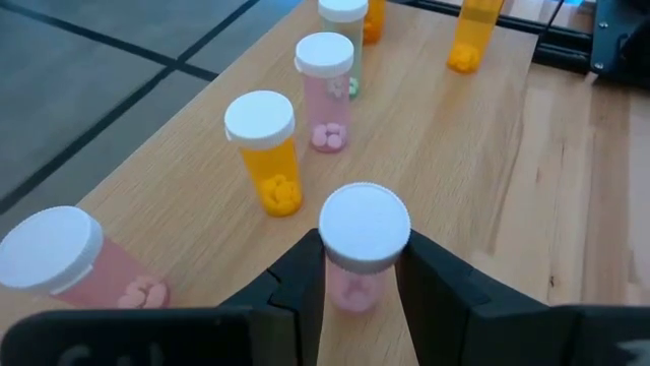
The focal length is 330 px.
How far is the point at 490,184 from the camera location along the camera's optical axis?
18.1 centimetres

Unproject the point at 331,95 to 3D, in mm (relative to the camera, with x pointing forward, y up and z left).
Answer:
(161, 45, -2)

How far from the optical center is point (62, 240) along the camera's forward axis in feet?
0.325

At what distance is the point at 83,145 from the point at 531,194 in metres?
1.783

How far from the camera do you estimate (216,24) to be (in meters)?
2.048

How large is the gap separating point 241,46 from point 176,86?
452mm

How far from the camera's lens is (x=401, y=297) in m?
0.095

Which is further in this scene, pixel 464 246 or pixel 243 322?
pixel 464 246

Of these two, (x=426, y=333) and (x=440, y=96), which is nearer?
(x=426, y=333)

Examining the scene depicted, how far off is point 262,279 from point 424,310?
3.9 centimetres

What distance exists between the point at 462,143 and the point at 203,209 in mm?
152

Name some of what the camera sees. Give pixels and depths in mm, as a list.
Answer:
- orange bottle (270, 153): 129 mm
- pink bottle (358, 258): 88 mm

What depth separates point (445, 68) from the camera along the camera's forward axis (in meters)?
0.234

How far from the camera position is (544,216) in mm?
331

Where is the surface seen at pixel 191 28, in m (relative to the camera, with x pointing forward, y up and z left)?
(2.033, 0.978, 0.853)

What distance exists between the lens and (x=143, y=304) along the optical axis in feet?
0.430

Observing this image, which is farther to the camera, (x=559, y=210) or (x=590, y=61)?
(x=590, y=61)

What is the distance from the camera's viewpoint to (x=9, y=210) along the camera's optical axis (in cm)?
131.3
